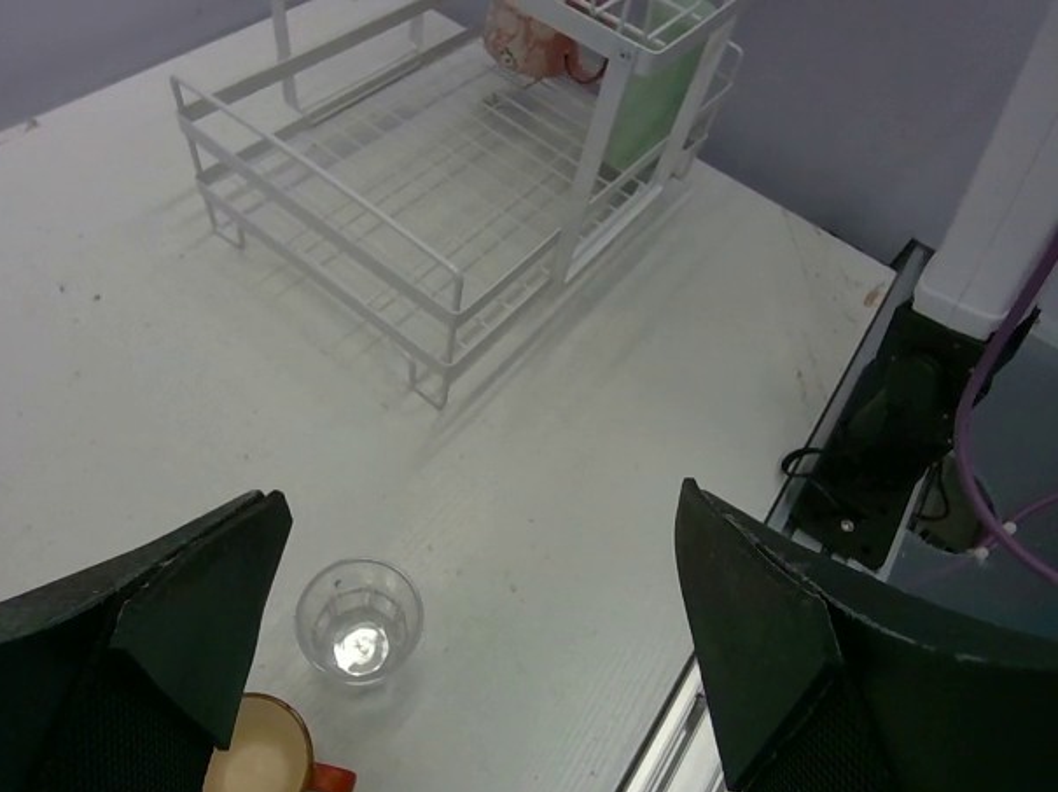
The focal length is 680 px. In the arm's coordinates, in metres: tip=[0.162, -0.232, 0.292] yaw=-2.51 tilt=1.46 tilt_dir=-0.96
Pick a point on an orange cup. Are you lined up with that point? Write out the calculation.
Orange cup: at (256, 785)
Where the gripper would land if it went straight down: (414, 762)
Offset right in the image ~ -0.074 m
Offset up in the image ~ -0.019 m
Image right, in the arm's axes = (cos(yaw), sin(yaw)) = (cos(-2.51), sin(-2.51)) = (-0.807, -0.590)
Image up, in the arm's axes = (-sin(yaw), cos(yaw)) = (0.590, -0.807)
Move = offset right * image right + offset up * image up = -0.074 * (-0.807, -0.590) + (-0.019) * (0.590, -0.807) = (0.049, 0.059) m
Target = tip + move = (0.162, -0.232) + (0.049, 0.059) = (0.211, -0.173) m
Distance to move = sqrt(0.049**2 + 0.059**2) = 0.077 m
Lined up (within 0.02 m)? 0.077 >= 0.02, so no
